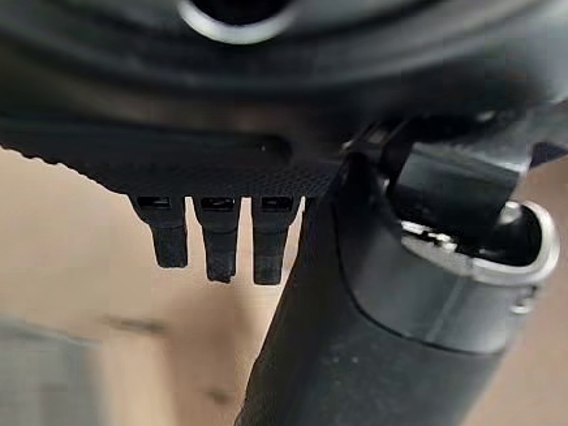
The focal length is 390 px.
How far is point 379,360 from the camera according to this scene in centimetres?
6.2

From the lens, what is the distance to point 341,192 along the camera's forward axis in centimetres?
6.7

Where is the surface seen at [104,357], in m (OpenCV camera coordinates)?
(-0.356, 0.286, 0.732)

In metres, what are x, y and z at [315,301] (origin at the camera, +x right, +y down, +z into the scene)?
(0.005, 0.015, 0.067)

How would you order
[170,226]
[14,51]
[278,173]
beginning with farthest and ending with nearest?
[170,226]
[278,173]
[14,51]

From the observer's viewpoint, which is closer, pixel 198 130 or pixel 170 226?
pixel 198 130

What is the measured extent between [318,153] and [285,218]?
71mm

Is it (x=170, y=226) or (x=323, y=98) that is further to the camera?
(x=170, y=226)

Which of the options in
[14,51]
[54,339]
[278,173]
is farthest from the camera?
[54,339]

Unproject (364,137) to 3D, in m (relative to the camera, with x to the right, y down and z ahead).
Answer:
(0.012, -0.011, 0.063)

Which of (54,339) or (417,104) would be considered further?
(54,339)

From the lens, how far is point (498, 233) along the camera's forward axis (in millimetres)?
63

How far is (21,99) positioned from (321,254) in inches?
1.98

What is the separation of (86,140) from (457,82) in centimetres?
5.4

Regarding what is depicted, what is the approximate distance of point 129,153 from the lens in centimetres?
6.7

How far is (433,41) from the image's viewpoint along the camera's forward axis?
0.050 metres

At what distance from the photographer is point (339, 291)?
63 mm

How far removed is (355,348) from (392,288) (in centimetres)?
1.3

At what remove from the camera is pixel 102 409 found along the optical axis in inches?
28.02

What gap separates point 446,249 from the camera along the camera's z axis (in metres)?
0.057

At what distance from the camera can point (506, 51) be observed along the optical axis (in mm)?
51

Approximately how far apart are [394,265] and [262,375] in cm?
4.1
